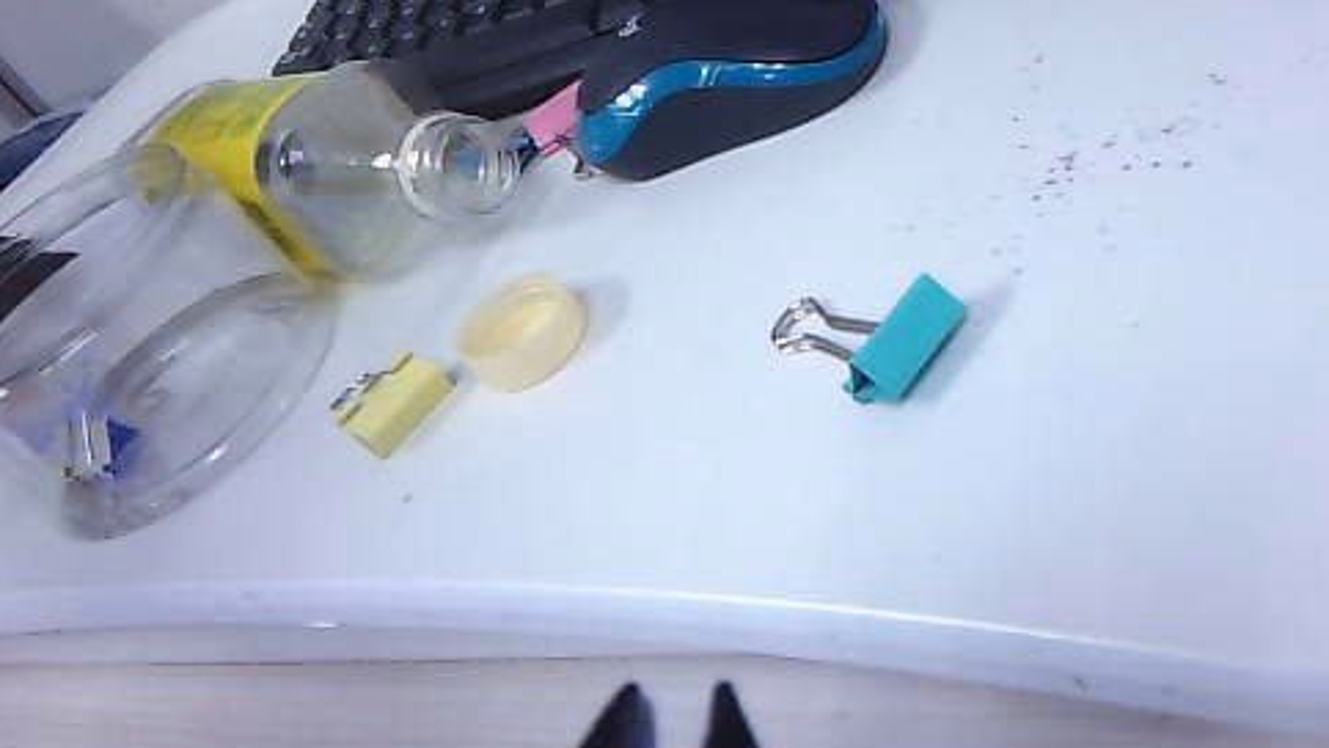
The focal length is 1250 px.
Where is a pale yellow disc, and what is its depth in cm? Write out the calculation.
Location: (526, 328)
Edge pixels: (471, 370), (579, 294)
Size in pixels = √((579 − 471)² + (370 − 294)²) = 132 px
Actual size ≈ 3.3 cm
Depth = focal length × actual size ÷ size in pixels = 1250 × 3.3 ÷ 132 = 31.2 cm
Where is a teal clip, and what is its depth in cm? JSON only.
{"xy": [898, 339], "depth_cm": 24.6}
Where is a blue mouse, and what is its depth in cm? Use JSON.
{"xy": [733, 78], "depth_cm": 34.2}
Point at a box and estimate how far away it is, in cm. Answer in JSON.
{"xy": [103, 356], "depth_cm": 33.3}
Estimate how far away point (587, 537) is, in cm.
26.3
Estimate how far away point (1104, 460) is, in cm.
21.6
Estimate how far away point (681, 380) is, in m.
0.289
